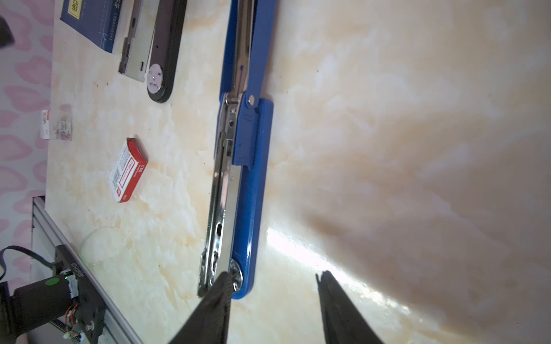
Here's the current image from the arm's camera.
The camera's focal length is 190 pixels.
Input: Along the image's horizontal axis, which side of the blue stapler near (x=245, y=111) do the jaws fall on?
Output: right
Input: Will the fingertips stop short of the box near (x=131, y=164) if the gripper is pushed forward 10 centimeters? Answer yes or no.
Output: Yes
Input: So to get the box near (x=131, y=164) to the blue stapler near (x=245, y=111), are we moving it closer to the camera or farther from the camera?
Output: closer
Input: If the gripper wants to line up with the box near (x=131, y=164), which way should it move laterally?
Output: left
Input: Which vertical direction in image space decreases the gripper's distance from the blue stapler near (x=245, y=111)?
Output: up
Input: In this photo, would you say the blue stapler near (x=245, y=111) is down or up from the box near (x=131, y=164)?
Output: up
